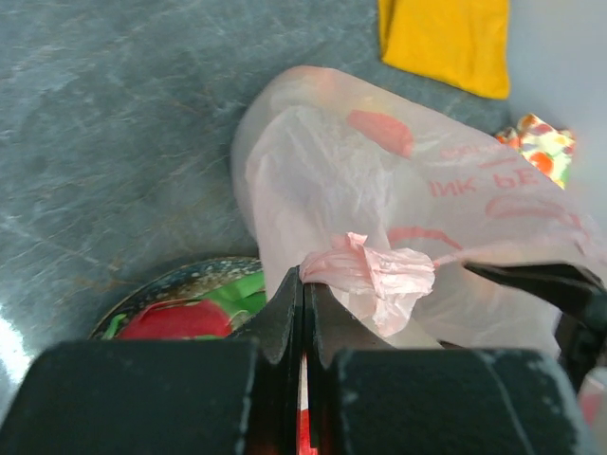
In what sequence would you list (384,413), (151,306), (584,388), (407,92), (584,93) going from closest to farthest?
(384,413) → (584,388) → (151,306) → (407,92) → (584,93)

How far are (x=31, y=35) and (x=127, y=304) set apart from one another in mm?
208

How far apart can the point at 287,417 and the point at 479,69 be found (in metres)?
0.58

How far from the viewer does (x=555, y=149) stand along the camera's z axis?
1.854 feet

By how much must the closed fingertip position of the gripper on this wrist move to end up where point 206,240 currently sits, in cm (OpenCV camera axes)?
(-9.2, -0.8, 19.1)

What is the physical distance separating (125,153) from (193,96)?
3.05 inches

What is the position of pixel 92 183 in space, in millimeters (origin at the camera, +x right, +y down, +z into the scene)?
(-170, -36, 289)

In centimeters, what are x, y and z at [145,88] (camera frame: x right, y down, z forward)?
(-13.6, -11.7, 30.7)

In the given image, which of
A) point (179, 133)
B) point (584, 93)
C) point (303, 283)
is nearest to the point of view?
point (303, 283)

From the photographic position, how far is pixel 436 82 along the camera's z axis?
19.73 inches

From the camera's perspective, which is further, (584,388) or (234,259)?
(234,259)

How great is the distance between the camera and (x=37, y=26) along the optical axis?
0.874 feet

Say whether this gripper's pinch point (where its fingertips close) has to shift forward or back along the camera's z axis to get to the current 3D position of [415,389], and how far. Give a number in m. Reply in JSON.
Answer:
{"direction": "back", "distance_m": 0.118}

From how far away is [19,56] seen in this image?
0.26 metres

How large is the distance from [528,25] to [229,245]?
22.58 inches

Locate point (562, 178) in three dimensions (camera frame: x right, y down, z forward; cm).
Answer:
(40.6, -8.0, 58.7)

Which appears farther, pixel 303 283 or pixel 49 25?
pixel 49 25

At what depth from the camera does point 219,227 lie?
1.137 ft

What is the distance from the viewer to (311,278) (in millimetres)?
131

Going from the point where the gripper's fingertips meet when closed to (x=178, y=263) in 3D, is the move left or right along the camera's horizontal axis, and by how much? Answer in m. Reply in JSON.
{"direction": "left", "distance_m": 0.113}

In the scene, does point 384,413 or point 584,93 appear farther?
point 584,93

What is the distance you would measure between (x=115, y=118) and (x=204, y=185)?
0.290 feet

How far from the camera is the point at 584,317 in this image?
8.51 inches

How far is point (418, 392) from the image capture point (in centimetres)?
3.1

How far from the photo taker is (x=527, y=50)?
0.58 metres

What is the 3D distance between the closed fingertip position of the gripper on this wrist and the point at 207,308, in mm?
161
